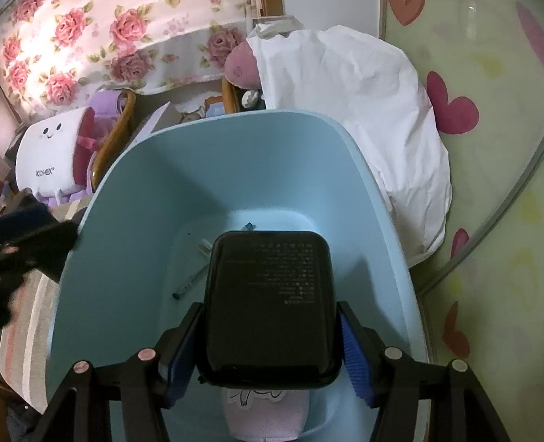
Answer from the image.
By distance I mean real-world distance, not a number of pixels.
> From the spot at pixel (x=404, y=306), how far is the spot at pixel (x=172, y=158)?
Around 275 mm.
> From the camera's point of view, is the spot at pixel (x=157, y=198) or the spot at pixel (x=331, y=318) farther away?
The spot at pixel (x=157, y=198), it's more distant.
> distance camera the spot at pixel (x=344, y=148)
About 200 mm from the camera.
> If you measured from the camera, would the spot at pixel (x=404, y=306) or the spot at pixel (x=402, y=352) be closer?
The spot at pixel (x=402, y=352) is the nearer one.
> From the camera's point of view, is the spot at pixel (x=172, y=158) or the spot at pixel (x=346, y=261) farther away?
That would be the spot at pixel (x=172, y=158).
